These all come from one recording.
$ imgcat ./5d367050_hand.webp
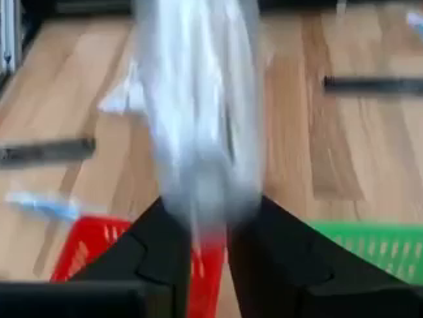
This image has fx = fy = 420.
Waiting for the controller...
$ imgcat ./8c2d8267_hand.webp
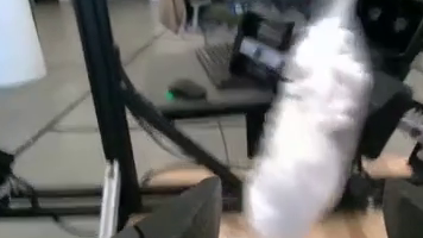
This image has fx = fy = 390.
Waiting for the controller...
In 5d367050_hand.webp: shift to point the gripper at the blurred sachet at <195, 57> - 0.5 centimeters to the left, then 3.8 centimeters up
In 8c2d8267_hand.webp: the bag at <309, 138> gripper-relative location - 0.5 centimeters to the right, then 0.2 centimeters up, then 3.5 centimeters forward
